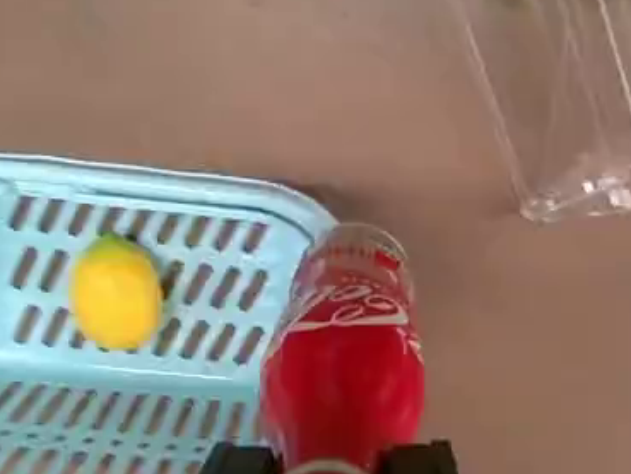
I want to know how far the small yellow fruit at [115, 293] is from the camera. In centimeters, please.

47.1 centimeters.

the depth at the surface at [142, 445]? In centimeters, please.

46.5 centimeters.

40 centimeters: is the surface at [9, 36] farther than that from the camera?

Yes.

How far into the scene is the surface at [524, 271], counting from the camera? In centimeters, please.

51.0 centimeters.

